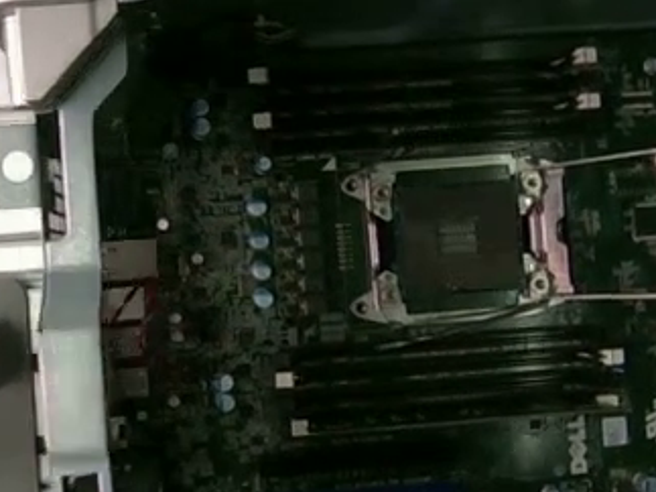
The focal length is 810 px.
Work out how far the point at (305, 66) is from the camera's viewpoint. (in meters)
0.364 meters.

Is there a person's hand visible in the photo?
No, none is visible.

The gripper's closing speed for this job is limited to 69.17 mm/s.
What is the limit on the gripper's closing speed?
69.17 mm/s

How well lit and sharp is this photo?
The photo is dim and somewhat blurry, with much of the board in shadow.

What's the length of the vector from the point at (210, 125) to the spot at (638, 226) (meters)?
0.202 meters.

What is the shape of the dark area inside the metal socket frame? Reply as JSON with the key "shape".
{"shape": "square"}

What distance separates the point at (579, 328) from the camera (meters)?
0.381 meters.

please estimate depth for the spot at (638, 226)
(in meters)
0.391 meters.

